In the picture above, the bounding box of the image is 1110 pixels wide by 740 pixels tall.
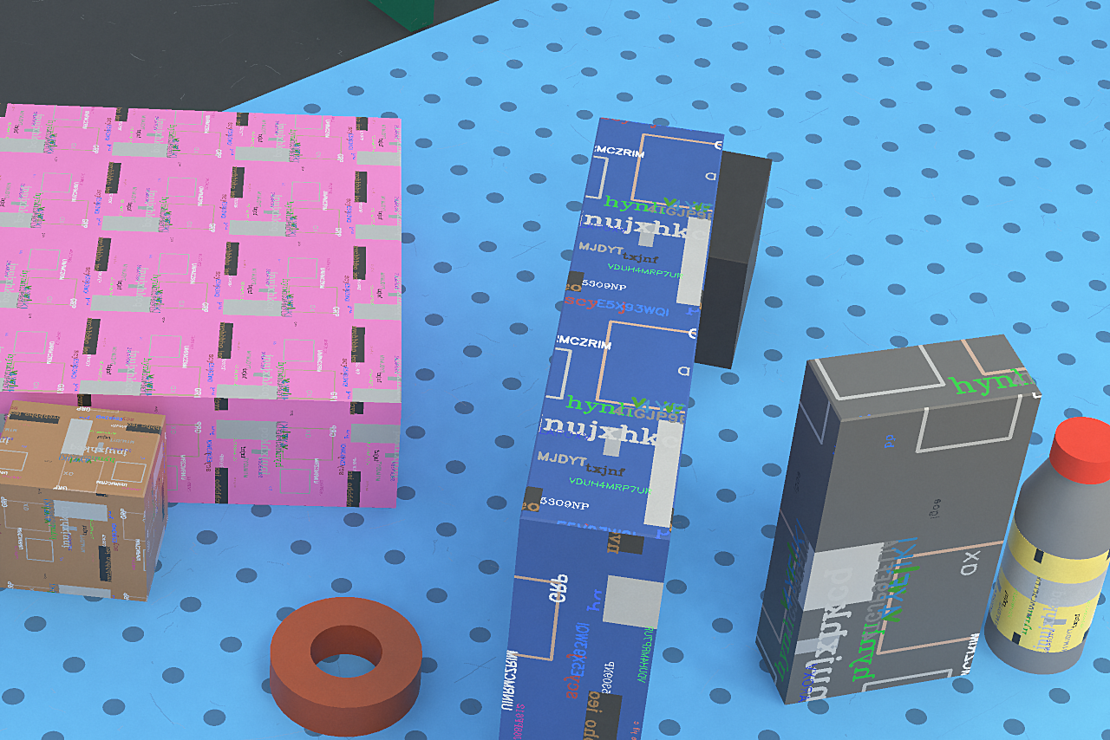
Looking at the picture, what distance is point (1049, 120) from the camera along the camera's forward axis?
157.4cm

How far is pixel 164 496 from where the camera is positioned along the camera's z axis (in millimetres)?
1239

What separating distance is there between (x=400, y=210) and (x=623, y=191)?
222 millimetres

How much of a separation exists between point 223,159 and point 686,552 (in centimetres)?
31.8

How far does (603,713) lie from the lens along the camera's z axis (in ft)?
3.455

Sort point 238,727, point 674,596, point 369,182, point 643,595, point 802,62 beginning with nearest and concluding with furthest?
1. point 643,595
2. point 238,727
3. point 674,596
4. point 369,182
5. point 802,62

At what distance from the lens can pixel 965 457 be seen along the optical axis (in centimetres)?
112.5

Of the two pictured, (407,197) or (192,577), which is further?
(407,197)

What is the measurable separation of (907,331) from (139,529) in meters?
0.445

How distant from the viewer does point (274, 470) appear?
125.8cm

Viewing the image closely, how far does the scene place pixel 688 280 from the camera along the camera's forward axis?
1107 mm

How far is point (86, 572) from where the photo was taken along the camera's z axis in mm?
1207

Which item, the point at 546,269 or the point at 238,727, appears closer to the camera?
the point at 238,727

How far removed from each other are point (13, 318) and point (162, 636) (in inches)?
6.83

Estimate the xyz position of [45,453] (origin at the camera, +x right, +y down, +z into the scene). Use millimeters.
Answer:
(-228, 37, 1190)

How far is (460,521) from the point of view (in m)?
1.275

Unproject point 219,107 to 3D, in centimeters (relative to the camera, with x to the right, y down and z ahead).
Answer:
(-35.1, -27.5, 278.6)
